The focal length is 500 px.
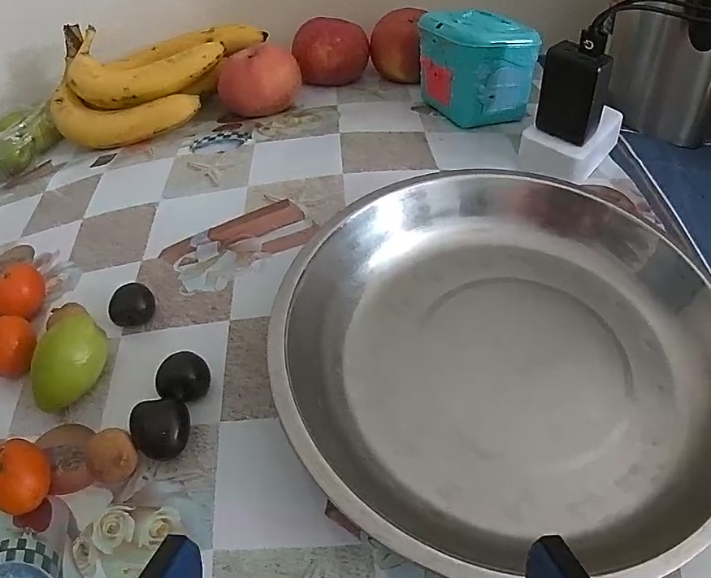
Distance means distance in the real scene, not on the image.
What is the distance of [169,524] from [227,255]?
0.16m

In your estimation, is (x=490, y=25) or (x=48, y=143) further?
(x=48, y=143)

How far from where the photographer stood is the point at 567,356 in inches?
9.15

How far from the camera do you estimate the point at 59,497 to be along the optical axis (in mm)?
194

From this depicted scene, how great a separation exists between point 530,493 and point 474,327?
9.0 centimetres

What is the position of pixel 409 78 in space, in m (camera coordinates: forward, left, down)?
(0.450, -0.049, -0.206)

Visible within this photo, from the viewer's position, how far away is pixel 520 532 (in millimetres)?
173

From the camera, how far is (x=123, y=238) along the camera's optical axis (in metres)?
0.32

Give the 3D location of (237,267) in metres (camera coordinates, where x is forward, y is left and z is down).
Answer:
(0.289, 0.069, -0.014)

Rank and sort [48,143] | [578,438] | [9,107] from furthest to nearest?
[9,107] > [48,143] > [578,438]

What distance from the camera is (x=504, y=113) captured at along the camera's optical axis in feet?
1.26

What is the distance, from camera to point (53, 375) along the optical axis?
0.697 feet

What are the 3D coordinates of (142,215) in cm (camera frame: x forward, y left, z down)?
(33.5, 15.1, -5.9)

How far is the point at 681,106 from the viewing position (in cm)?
37.6

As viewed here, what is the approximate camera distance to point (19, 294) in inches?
10.39

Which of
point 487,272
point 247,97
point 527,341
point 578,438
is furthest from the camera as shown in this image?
point 247,97

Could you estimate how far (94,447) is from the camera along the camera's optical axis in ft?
0.62

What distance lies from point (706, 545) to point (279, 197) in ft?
1.00

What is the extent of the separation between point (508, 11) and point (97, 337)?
518mm

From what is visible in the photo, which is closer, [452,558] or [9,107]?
[452,558]

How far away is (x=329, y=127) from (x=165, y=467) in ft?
0.96

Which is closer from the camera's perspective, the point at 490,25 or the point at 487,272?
the point at 487,272

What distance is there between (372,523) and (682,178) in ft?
1.24
